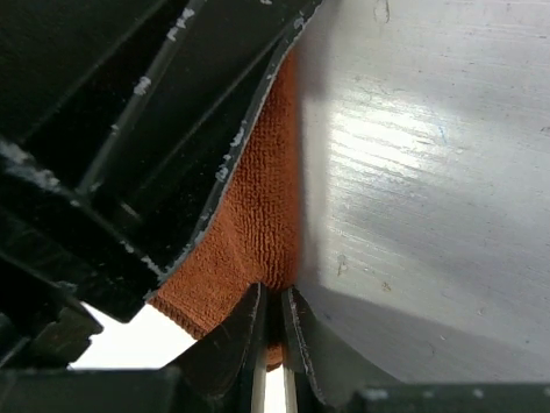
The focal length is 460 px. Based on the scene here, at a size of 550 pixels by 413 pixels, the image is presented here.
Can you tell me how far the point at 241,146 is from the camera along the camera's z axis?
0.08 m

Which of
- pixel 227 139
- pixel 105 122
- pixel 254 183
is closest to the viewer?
pixel 105 122

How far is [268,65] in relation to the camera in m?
0.09

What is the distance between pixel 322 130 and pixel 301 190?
0.02m

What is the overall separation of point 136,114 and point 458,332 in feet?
0.28

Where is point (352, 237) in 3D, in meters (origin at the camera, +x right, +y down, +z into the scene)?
(0.021, 0.009, 0.123)

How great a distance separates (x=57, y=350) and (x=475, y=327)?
8.6 cm

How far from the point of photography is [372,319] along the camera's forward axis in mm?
125

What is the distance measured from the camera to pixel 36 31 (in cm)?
5.8

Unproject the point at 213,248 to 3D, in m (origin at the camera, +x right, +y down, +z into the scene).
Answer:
(-0.021, 0.014, 0.153)

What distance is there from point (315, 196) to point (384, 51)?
1.69 inches

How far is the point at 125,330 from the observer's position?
11.18 inches

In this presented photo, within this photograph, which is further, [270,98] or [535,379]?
[270,98]

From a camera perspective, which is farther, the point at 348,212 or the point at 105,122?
the point at 348,212

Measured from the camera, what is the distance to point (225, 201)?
5.42 inches

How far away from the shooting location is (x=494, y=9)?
0.274 feet

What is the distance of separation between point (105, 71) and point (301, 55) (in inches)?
2.55

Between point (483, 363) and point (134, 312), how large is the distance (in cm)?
8.0

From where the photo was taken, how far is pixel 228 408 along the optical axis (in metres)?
0.06

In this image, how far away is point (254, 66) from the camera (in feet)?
0.30

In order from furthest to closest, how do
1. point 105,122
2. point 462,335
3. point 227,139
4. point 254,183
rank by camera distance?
point 254,183
point 462,335
point 227,139
point 105,122

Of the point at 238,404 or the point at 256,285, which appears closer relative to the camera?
the point at 238,404

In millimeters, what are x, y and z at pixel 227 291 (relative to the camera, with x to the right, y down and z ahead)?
(-16, 29, 155)
